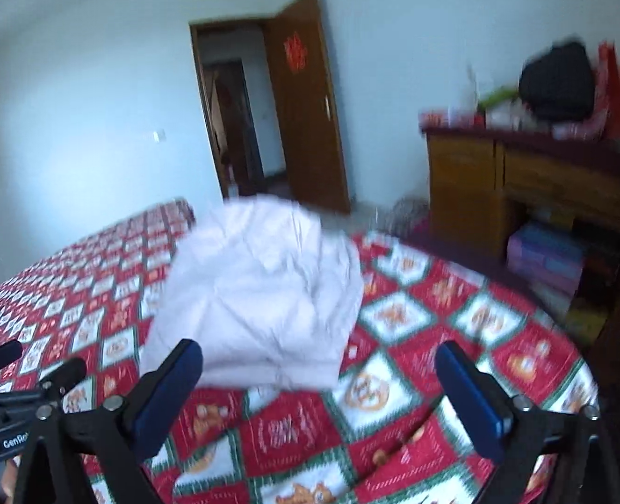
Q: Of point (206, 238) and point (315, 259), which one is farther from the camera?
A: It would be point (206, 238).
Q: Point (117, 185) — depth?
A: Roughly 1.956 metres.
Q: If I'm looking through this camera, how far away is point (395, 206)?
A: Point (395, 206) sits about 1.837 metres away.
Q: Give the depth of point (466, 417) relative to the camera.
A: 0.076 metres from the camera.
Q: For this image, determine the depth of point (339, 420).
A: Approximately 0.268 metres.
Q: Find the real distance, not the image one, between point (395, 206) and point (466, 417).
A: 1.868 metres or so.
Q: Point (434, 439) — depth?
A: Close to 0.208 metres.
